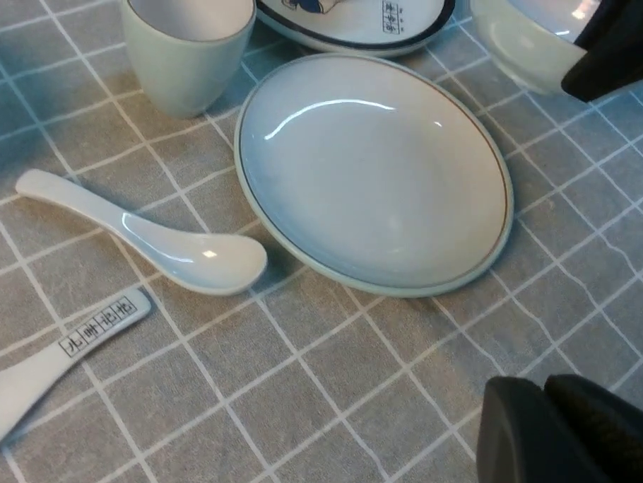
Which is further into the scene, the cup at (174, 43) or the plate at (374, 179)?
the plate
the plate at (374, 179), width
approximately 18.3 centimeters
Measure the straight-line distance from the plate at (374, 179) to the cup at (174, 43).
approximately 15.3 centimeters
